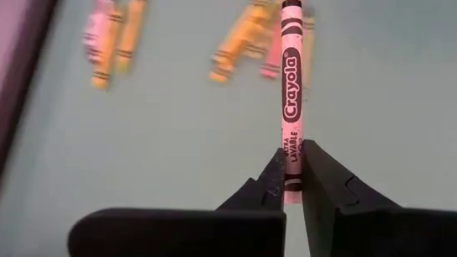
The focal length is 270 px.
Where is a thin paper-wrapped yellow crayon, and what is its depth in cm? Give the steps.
Location: (101, 72)
Edge pixels: (99, 87), (116, 6)
Span in pixels = √((116 − 99)² + (87 − 6)²) = 83 px
Real span ≈ 8.5 cm
Distance from the camera = focal length × real span / span in pixels = 270 × 8.5 / 83 = 27.7 cm
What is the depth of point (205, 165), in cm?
25.5
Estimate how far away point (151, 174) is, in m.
0.257
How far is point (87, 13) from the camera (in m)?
0.281
